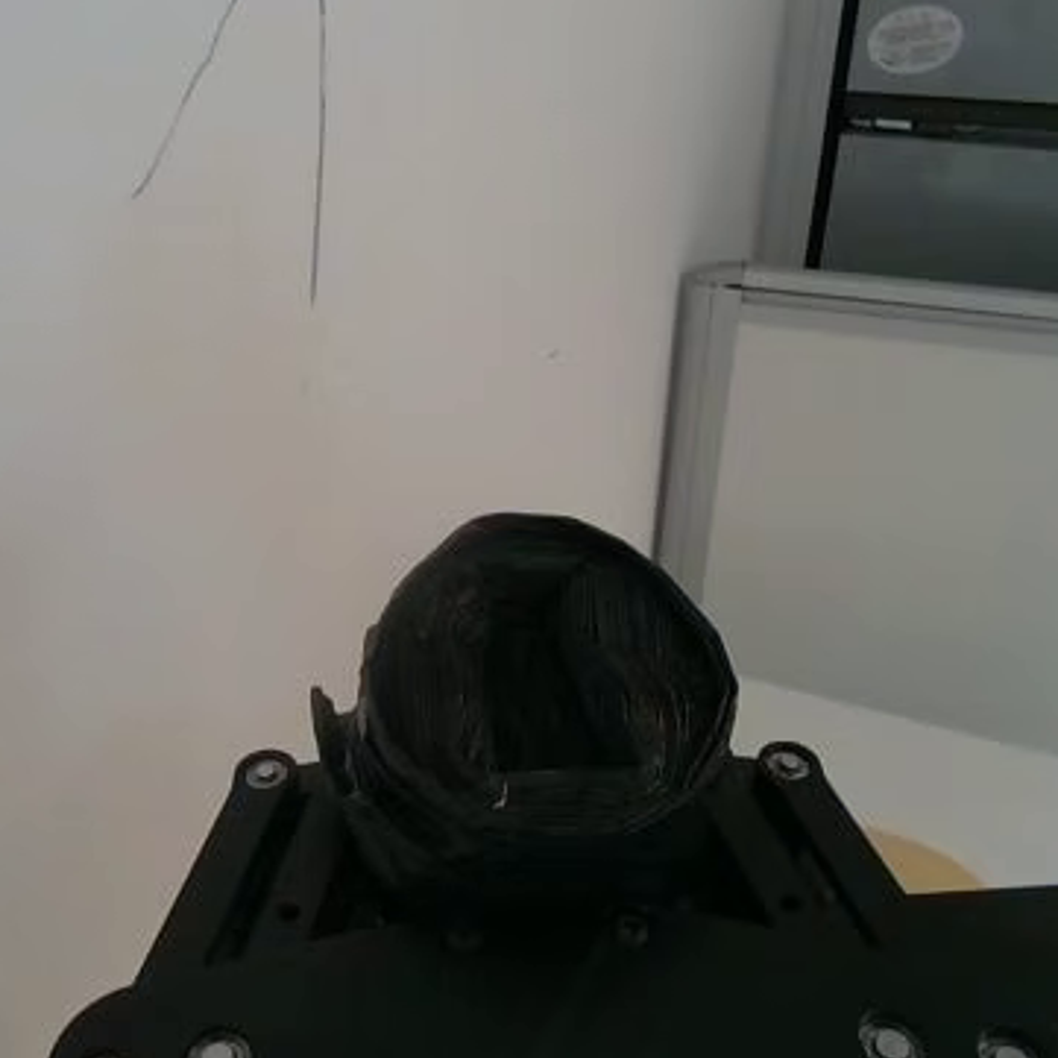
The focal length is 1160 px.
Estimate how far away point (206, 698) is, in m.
0.380
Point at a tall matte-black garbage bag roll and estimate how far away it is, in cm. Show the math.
Pixel: (531, 742)
Edge pixels: (524, 517), (524, 898)
Apparent size = 898 - 517 = 381 px
Physical size ≈ 4.7 cm
Depth = focal length · physical size / apparent size = 1160 · 4.7 / 381 = 14.3 cm
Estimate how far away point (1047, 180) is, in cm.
121.3
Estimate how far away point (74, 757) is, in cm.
31.6
